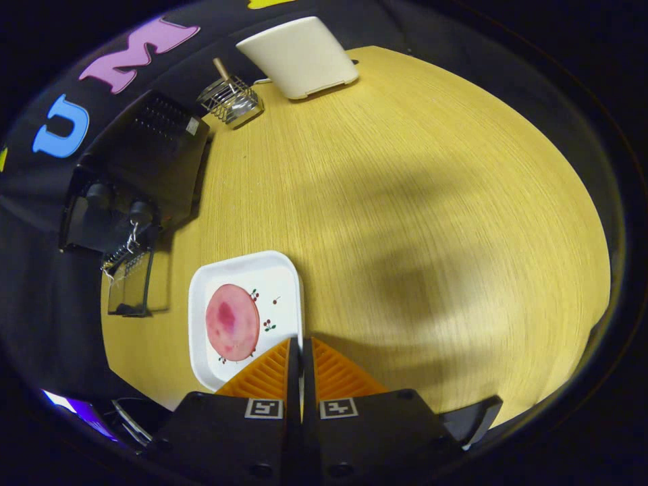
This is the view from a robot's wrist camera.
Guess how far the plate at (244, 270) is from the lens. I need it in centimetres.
19.7 cm
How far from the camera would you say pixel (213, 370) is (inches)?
6.7 in
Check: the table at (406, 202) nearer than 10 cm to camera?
no
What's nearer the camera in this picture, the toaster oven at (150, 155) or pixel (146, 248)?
the toaster oven at (150, 155)
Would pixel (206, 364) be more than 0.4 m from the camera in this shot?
no
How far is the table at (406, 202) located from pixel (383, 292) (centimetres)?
8.5 cm
